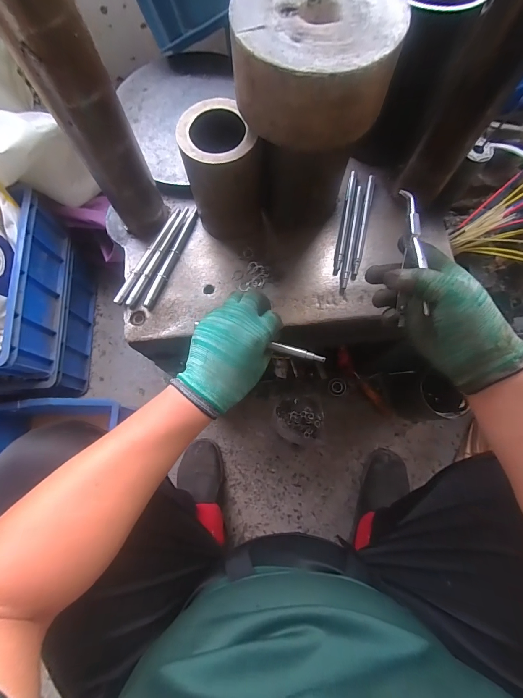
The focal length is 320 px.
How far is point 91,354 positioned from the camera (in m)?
0.86

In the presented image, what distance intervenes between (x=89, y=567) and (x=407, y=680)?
0.27 metres

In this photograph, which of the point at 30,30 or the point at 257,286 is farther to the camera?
the point at 257,286

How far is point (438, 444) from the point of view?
31.69 inches

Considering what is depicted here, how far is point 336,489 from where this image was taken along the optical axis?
77.5cm

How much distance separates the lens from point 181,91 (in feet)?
1.64

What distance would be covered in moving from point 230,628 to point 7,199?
822 mm

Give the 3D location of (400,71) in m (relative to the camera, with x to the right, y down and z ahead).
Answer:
(0.180, -0.359, 0.408)

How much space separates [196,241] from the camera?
1.485 ft

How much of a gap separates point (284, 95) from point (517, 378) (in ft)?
1.00

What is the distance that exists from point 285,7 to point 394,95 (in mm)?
233

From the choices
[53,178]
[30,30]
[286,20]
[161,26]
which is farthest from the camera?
[53,178]

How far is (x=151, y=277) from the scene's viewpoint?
1.402ft

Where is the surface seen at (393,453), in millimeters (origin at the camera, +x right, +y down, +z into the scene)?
(315, 250, 756)

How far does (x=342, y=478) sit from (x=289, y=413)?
204mm

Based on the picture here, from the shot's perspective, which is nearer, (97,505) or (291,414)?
(97,505)

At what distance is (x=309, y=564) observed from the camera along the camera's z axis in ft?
1.23

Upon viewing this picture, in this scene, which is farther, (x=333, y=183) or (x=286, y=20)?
(x=333, y=183)

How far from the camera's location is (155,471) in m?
0.32

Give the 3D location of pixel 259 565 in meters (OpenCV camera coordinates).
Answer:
(-0.003, 0.257, 0.375)

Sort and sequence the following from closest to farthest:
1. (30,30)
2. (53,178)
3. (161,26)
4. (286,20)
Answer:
1. (30,30)
2. (286,20)
3. (161,26)
4. (53,178)

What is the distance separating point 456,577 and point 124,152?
0.64 m

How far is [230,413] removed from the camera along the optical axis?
81.9 centimetres
